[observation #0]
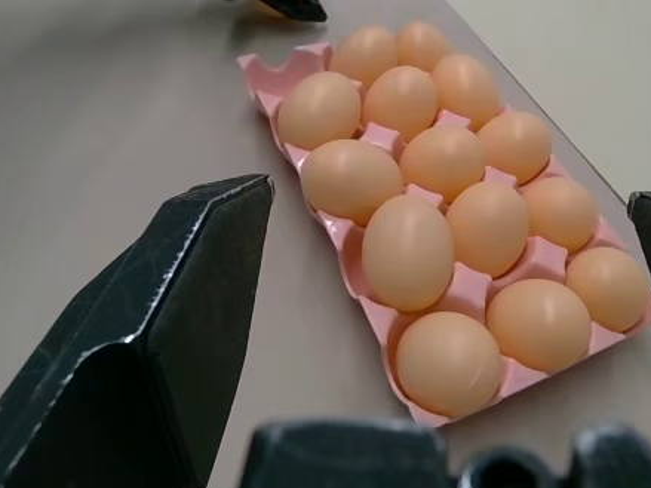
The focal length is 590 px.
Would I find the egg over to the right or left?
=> Right
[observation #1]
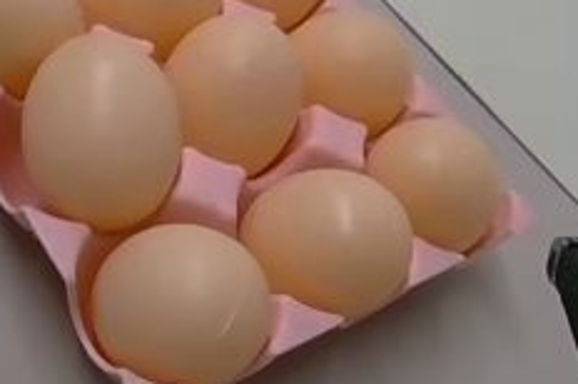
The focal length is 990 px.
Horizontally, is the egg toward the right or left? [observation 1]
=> Left
